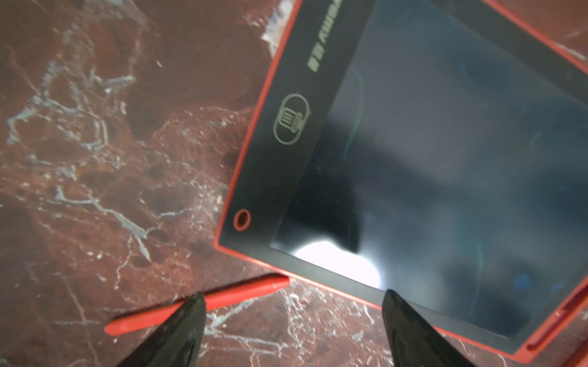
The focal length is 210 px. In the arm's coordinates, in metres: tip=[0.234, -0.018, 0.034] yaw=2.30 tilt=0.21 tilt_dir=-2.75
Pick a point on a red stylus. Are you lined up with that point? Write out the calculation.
Red stylus: pixel (274, 282)
Where the gripper would land: (291, 270)
Offset right in the image ≈ -0.009 m
Offset up in the image ≈ -0.009 m
Image right, in the arm's axes = (cos(yaw), sin(yaw)) = (cos(2.30), sin(2.30)) = (-0.666, 0.746)
Image up, in the arm's axes = (-sin(yaw), cos(yaw)) = (-0.746, -0.666)
Move = offset right * image right + offset up * image up = -0.009 * (-0.666, 0.746) + (-0.009) * (-0.746, -0.666) = (0.013, -0.001) m
New position = tip + move = (0.234, -0.018) + (0.013, -0.001) = (0.247, -0.019) m
Distance to move = sqrt(0.013^2 + (-0.001)^2) = 0.013 m
Lined up (within 0.02 m)? 0.013 < 0.02, so yes
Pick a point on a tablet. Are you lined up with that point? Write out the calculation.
Tablet: pixel (411, 177)
Where the gripper would land: (291, 270)
Offset right in the image ≈ 0.059 m
Offset up in the image ≈ 0.049 m
Image right, in the arm's axes = (cos(yaw), sin(yaw)) = (cos(2.30), sin(2.30)) = (-0.666, 0.746)
Image up, in the arm's axes = (-sin(yaw), cos(yaw)) = (-0.746, -0.666)
Move = offset right * image right + offset up * image up = 0.059 * (-0.666, 0.746) + 0.049 * (-0.746, -0.666) = (-0.076, 0.011) m
New position = tip + move = (0.234, -0.018) + (-0.076, 0.011) = (0.158, -0.007) m
Distance to move = sqrt((-0.076)^2 + 0.011^2) = 0.077 m
Lined up (within 0.02 m)? 0.077 >= 0.02, so no
